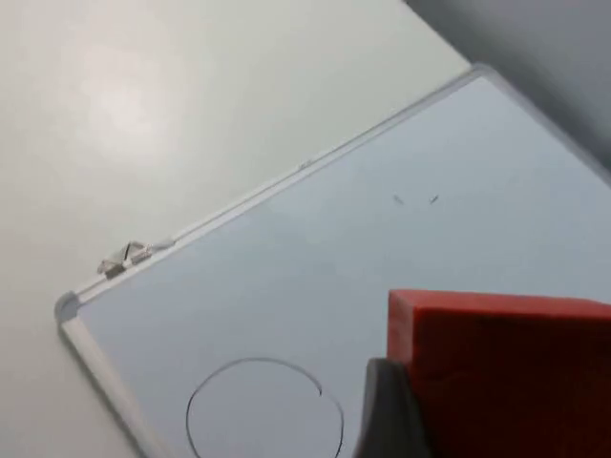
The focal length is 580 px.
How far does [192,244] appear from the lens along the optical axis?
1.915 ft

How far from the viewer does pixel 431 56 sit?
770 mm

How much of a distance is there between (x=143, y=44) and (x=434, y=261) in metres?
0.43

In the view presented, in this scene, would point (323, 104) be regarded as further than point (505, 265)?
Yes

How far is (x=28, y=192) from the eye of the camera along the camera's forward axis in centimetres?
59.4

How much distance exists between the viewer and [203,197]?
61.9 cm

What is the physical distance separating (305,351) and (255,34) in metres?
0.42

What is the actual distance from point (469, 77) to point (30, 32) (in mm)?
539

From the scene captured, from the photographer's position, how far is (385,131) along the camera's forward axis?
688mm

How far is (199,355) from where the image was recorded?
53.1 cm

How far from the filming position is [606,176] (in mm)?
700

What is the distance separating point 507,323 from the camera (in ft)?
0.35

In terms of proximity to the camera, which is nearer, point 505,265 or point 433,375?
point 433,375

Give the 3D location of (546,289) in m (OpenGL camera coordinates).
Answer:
(0.252, -0.046, -0.612)

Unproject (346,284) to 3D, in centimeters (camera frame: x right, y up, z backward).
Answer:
(4.2, -4.0, -58.4)

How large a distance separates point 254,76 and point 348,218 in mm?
226

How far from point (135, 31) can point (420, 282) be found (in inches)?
18.10

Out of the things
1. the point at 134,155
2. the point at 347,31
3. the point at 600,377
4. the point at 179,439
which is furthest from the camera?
the point at 347,31

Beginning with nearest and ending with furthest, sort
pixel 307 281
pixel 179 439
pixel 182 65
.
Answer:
pixel 179 439 → pixel 307 281 → pixel 182 65

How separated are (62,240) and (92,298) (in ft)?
0.24

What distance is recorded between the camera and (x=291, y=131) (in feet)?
2.23

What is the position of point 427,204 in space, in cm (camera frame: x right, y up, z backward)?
(13.6, 4.5, -64.4)

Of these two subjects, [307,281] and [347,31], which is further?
[347,31]
